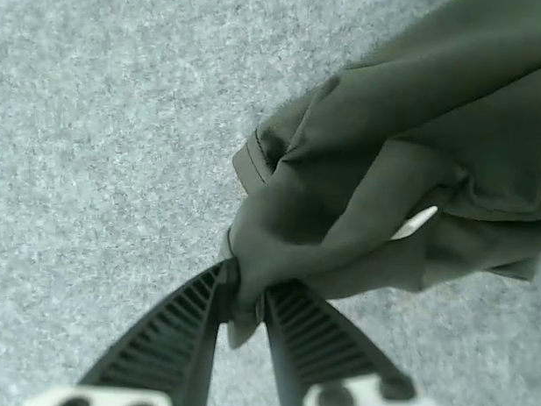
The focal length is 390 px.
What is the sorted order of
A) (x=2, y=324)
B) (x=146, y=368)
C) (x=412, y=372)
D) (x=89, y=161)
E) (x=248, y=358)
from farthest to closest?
1. (x=2, y=324)
2. (x=89, y=161)
3. (x=248, y=358)
4. (x=412, y=372)
5. (x=146, y=368)

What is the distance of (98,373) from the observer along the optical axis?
0.263 feet

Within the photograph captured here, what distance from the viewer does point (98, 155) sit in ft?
0.817

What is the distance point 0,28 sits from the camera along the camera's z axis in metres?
0.266

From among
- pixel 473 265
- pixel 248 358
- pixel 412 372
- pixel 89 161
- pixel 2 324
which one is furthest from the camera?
pixel 2 324

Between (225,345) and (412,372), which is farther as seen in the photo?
(225,345)

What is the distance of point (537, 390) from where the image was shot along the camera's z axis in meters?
0.185

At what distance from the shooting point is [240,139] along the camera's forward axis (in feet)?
0.719

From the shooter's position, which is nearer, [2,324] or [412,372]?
[412,372]

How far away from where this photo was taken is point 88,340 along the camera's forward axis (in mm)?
260

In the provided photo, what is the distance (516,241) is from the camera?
15.9cm

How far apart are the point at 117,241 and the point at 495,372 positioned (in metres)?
0.219

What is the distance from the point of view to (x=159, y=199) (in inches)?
9.36

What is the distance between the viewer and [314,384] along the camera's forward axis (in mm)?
81

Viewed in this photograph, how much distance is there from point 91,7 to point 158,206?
131mm

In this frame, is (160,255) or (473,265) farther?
(160,255)

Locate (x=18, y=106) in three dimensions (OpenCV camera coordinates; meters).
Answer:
(-0.169, -0.065, 0.266)

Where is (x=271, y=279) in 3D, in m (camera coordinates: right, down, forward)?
(0.000, 0.024, 0.122)

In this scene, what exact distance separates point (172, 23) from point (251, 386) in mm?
214

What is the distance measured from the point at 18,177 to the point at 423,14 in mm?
267

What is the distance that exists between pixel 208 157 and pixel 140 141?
46 millimetres

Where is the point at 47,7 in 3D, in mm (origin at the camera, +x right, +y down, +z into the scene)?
(-144, -126, 254)

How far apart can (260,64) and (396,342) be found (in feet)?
0.533
